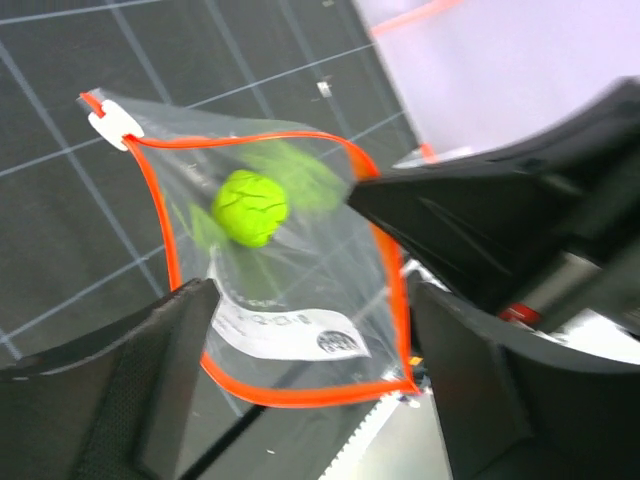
what depth is point (x=395, y=463) at
Answer in millimetres.
Answer:
Approximately 495 mm
what depth is point (x=99, y=186) at
Answer in millimetres.
Answer:
Approximately 337 mm
what depth is point (x=341, y=232) at
Answer in millimetres.
Answer:
Approximately 495 mm
what depth is point (x=289, y=283) at
Answer in millimetres.
Answer:
Approximately 435 mm
what depth is point (x=454, y=393) at
Answer in millimetres.
Answer:
Approximately 110 mm
what depth is point (x=531, y=234) at
Answer in millimetres.
Answer:
Approximately 154 mm
What's the depth of point (x=123, y=417) in this frame in millimetres?
Answer:
Approximately 83 mm
Point (x=395, y=463) to point (x=99, y=186), how far in millimetres?
Answer:
Approximately 465 mm
